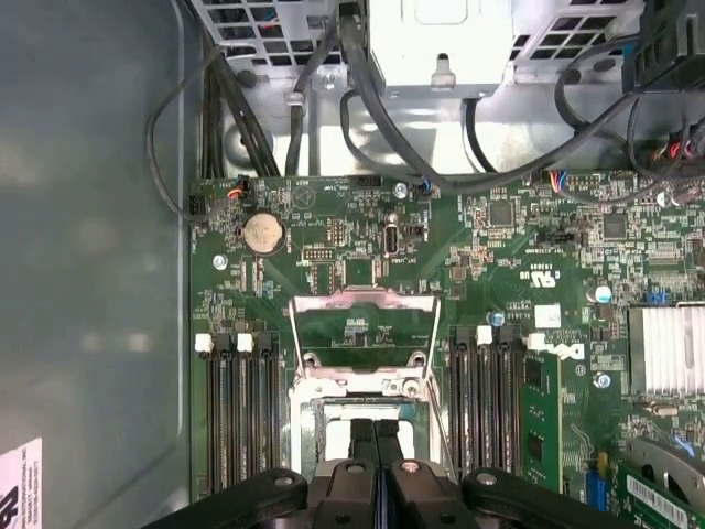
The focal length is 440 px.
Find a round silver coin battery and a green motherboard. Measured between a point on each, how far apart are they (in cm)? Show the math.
Round silver coin battery: pixel (262, 233), depth ≈ 22.2 cm
Green motherboard: pixel (364, 220), depth ≈ 22.7 cm
Difference in the image plane ≈ 5.2 cm
Depth difference = 22.7 - 22.2 = 0.5 cm
Straight-line distance = sqrt(difference in the image plane^2 + depth difference^2) = sqrt(5.2^2 + 0.5^2) = 5.2 cm
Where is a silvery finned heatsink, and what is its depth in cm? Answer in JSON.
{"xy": [666, 347], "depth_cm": 20.8}
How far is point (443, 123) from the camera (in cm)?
24.1
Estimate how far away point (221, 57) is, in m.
0.227
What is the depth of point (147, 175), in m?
0.189
